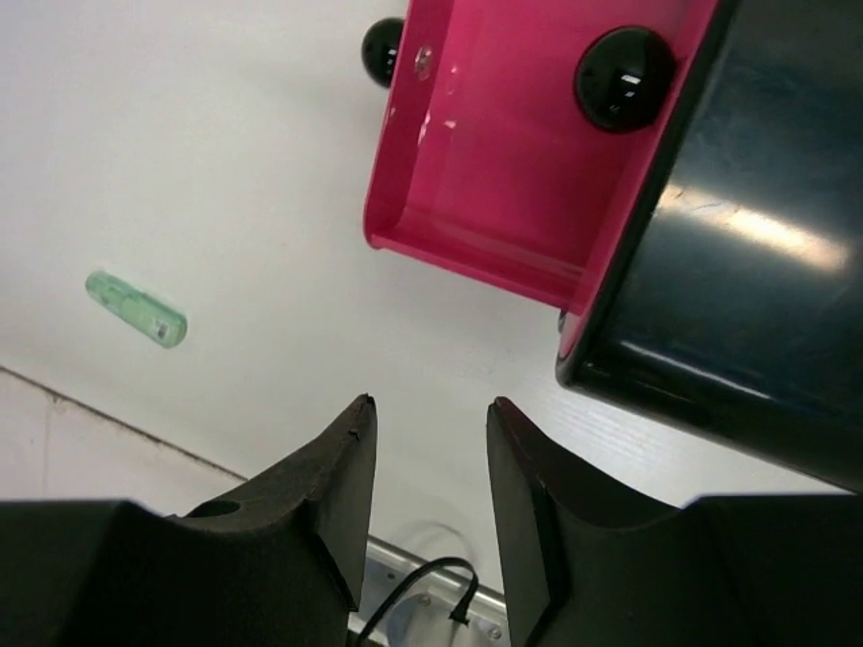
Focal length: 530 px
Do we move right or left to line up with the round black knob at [625, 73]?
a. right
b. left
a
Advance the TCP 20 centimeters along its approach direction: would it remain short of the round black knob at [625, 73]?
a. No
b. Yes
a
